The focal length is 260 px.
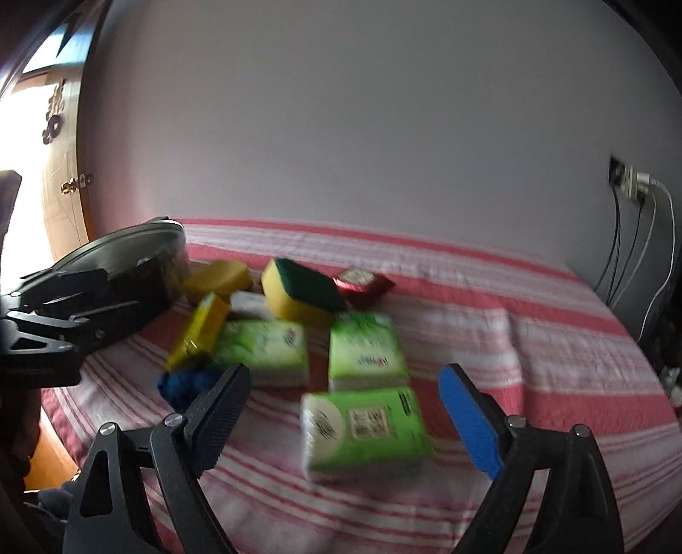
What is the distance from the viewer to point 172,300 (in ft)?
0.849

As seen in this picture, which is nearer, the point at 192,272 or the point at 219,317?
the point at 219,317

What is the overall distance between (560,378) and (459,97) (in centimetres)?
49.1

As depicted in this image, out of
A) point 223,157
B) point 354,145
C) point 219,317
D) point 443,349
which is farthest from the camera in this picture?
point 223,157

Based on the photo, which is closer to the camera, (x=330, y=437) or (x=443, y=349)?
(x=330, y=437)

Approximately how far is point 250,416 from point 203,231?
0.473 metres

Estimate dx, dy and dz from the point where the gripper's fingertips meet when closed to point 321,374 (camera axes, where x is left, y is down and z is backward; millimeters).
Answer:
(17, 24, -59)

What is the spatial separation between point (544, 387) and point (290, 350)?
215 millimetres

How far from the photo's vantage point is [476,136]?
1.287ft

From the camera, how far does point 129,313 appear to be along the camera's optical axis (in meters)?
0.200

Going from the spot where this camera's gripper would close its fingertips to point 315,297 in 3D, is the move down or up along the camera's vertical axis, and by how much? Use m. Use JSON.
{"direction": "up", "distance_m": 0.034}

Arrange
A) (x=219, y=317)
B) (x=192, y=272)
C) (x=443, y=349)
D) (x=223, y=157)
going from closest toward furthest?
(x=219, y=317) → (x=443, y=349) → (x=192, y=272) → (x=223, y=157)

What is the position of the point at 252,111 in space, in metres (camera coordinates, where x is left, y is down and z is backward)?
(0.204, -0.409, -0.460)

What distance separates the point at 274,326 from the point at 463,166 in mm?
460

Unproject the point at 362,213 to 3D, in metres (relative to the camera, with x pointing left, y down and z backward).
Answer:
(-0.039, -0.167, -0.531)

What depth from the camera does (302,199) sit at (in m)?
0.544

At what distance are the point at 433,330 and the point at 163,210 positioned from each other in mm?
820

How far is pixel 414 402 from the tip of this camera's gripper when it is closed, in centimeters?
4.8

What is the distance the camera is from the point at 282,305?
0.197 meters

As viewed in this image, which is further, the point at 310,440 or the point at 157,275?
the point at 157,275

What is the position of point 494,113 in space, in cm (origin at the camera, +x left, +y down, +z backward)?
(-29.3, -35.1, -35.5)

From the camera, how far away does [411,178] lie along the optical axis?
0.470 meters

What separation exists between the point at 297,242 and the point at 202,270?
194 mm

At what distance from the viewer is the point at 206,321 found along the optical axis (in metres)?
0.174

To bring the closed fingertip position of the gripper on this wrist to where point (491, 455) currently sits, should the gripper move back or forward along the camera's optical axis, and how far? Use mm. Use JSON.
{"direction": "back", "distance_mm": 72}

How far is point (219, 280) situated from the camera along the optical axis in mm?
248

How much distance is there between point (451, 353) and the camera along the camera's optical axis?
21.3cm
